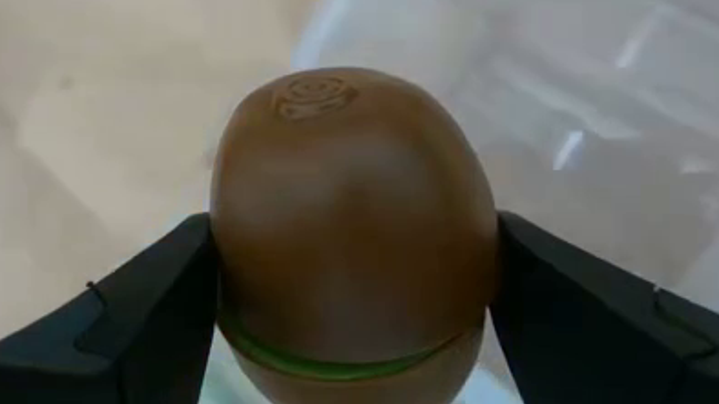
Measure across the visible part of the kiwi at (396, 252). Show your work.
True span ≈ 4.2 cm
Edges: (218, 252), (499, 252)
Apparent span = 499 - 218 = 281 px
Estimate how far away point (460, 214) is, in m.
0.082
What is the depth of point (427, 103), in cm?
8.9
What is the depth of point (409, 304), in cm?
8.1
